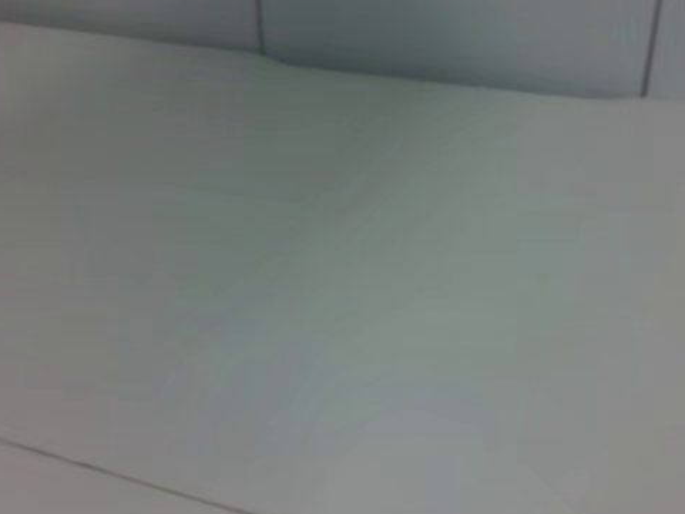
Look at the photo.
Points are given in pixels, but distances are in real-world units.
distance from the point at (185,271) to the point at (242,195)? 110 mm
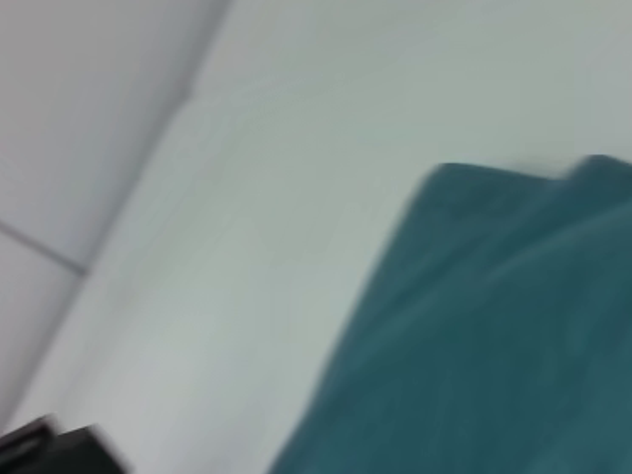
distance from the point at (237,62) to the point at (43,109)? 153 mm
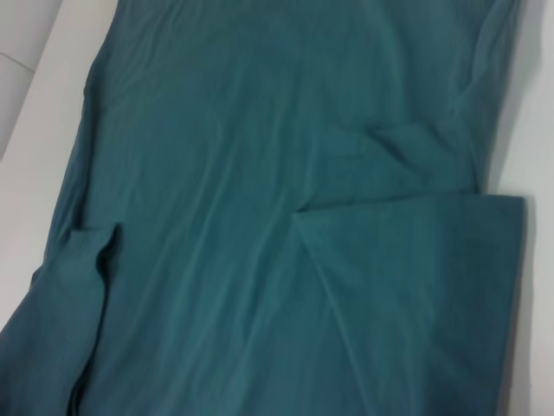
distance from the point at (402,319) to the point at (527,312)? 52 mm
